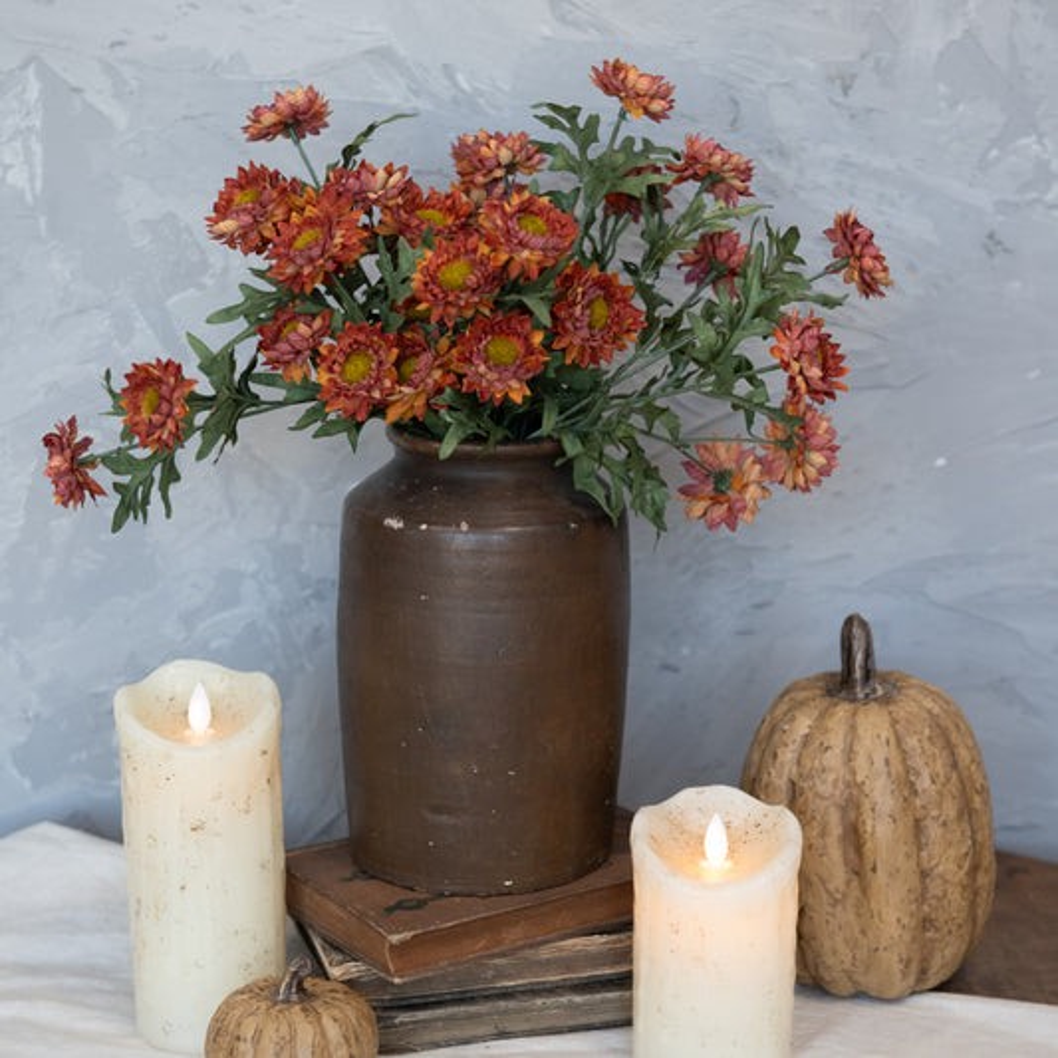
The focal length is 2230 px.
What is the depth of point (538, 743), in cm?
113.4
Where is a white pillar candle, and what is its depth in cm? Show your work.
Location: (201, 844)
Edges: (197, 1051), (205, 661)
Apparent span = sqrt((205 - 197)^2 + (1051 - 661)^2) = 390 px
Real span: about 19.6 cm
Distance from the camera = focal length * real span / apparent span = 2230 * 19.6 / 390 = 112.1 cm
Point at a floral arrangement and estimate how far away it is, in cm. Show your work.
Location: (509, 310)
Edges: (44, 441), (884, 292)
Apparent span = sqrt((884 - 44)^2 + (441 - 292)^2) = 853 px
Real span: about 42.0 cm
Distance from the camera = focal length * real span / apparent span = 2230 * 42.0 / 853 = 109.8 cm
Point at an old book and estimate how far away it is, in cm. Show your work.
Location: (445, 920)
Edges: (290, 912), (628, 908)
Apparent span = sqrt((628 - 290)^2 + (912 - 908)^2) = 338 px
Real span: about 17.2 cm
Distance from the camera = focal length * real span / apparent span = 2230 * 17.2 / 338 = 113.5 cm
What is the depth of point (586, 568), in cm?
112.6
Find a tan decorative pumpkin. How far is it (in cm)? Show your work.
Location: (878, 824)
Edges: (846, 618), (910, 991)
Apparent span = sqrt((910 - 846)^2 + (991 - 618)^2) = 378 px
Real span: about 19.6 cm
Distance from the camera = focal length * real span / apparent span = 2230 * 19.6 / 378 = 115.6 cm
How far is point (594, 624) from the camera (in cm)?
113.7
